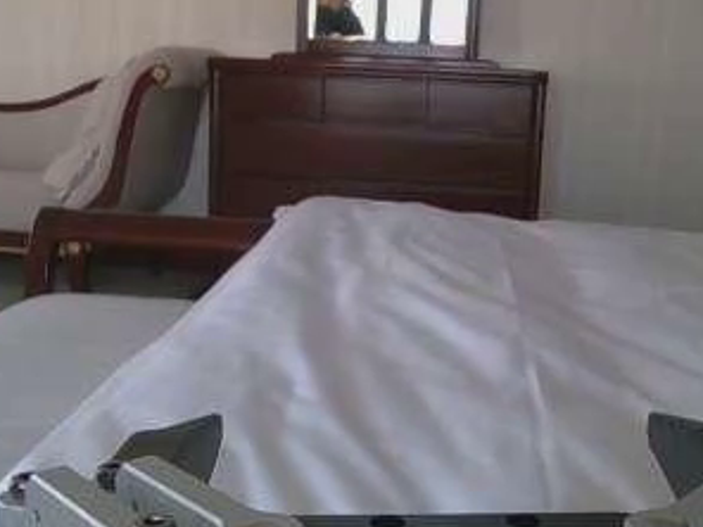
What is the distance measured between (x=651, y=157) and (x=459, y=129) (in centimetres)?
90.5

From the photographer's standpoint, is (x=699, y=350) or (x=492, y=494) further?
(x=699, y=350)

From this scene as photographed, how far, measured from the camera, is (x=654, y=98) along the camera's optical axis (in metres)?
3.55

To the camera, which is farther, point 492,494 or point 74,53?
point 74,53

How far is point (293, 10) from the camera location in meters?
3.63

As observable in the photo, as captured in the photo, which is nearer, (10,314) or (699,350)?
(699,350)

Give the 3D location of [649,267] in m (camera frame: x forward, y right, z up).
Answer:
(1.305, 0.421, -0.004)

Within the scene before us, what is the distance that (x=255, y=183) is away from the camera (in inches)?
129.85

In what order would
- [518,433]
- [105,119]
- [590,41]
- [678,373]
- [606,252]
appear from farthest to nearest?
[590,41], [105,119], [606,252], [678,373], [518,433]

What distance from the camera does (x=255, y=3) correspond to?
3.65 m

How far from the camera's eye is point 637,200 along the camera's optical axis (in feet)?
11.91

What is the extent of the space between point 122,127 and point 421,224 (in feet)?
5.83

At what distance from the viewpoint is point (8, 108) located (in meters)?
3.76

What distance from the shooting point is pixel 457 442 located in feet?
2.35

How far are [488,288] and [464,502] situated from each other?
1.725ft

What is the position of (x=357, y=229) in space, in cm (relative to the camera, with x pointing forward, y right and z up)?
(152.6, 1.1, 5.8)

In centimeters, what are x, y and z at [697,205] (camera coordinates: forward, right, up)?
(360.8, 135.8, 23.0)

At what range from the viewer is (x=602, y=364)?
0.90m

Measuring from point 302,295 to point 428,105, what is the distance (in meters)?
2.16

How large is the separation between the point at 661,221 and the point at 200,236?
240.1cm

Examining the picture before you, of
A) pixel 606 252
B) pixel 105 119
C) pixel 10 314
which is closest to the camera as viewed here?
pixel 606 252

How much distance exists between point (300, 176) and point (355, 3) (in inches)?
31.09

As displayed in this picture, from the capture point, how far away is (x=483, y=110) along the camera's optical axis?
10.356 ft
